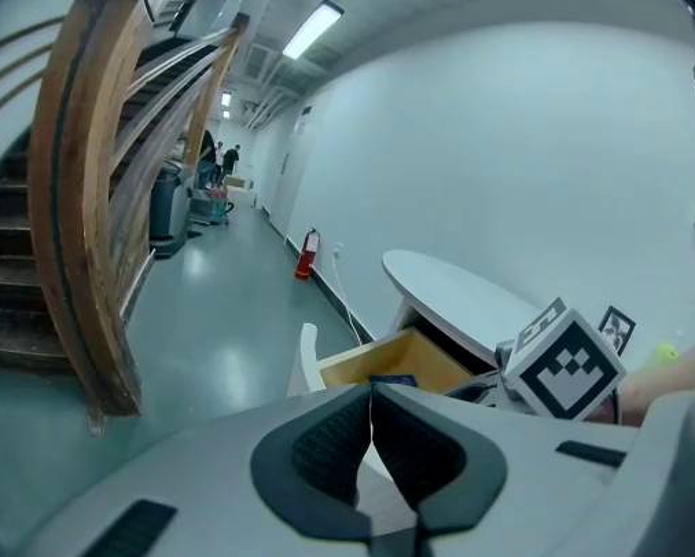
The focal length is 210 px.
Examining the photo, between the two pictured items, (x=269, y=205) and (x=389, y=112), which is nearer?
(x=389, y=112)

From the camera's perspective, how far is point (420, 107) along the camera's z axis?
103.8 centimetres

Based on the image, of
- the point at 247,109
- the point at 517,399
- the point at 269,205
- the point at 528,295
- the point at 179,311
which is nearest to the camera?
the point at 517,399

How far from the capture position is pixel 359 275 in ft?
4.757

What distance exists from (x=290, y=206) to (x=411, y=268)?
261.6cm

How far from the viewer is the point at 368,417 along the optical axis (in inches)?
3.80

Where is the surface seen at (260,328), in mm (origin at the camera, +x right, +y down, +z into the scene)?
(-540, 303, 1233)

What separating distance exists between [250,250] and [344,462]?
95.48 inches

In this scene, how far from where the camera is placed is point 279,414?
7.4 cm

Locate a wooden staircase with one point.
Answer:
(109, 209)

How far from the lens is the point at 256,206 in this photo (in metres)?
4.659

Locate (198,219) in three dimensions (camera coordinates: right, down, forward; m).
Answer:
(-1.880, -0.736, 2.311)

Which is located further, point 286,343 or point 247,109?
point 247,109

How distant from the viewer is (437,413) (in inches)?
2.68

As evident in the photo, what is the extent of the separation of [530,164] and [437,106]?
2.255 ft

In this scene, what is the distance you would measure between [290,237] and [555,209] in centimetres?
257.6

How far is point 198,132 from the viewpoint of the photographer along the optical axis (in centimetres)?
165.5

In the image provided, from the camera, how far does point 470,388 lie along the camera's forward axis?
0.594 ft
